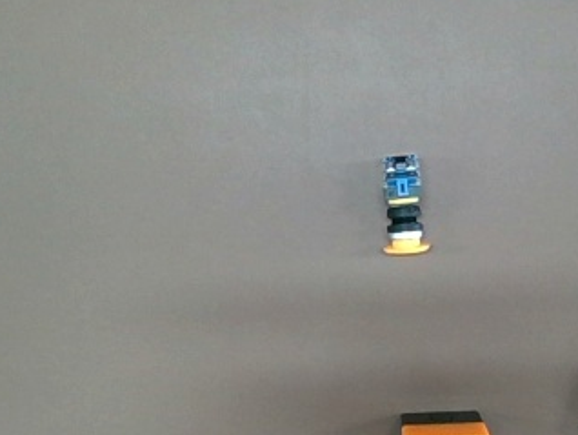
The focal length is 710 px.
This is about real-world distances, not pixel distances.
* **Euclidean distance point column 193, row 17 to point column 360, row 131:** 6.6 inches.
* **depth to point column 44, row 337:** 25.5 inches.
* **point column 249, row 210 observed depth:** 24.2 inches.
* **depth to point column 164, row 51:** 24.2 inches.
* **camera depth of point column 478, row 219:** 23.3 inches.
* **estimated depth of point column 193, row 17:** 24.0 inches.
